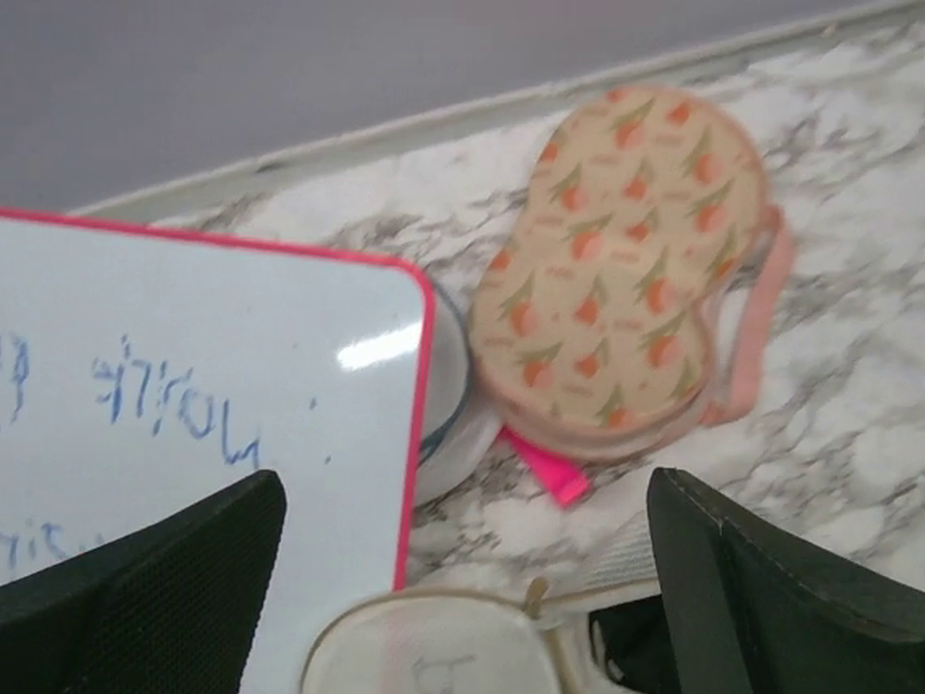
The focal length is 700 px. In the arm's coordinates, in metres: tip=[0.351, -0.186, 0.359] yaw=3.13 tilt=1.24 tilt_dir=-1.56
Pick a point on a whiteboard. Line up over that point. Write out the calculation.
Whiteboard: at (71, 370)
Spot straight below the gripper: (521, 599)
Gap right in the picture ≈ -0.261 m
Gap up in the picture ≈ 0.128 m
Picture right, in the arm's axes = (cos(yaw), sin(yaw)) = (cos(3.13), sin(3.13)) = (-1.000, 0.012)
Picture up, in the arm's axes = (-sin(yaw), cos(yaw)) = (-0.012, -1.000)
Move = gap right · picture right + gap up · picture up = -0.261 · (-1.000, 0.012) + 0.128 · (-0.012, -1.000) = (0.259, -0.131) m
Goal = tip + move = (0.351, -0.186) + (0.259, -0.131) = (0.610, -0.317) m
Distance to move = √(0.259² + (-0.131)²) = 0.290 m
Lined up before the move (within 0.02 m)? 0.290 ≥ 0.02, so no
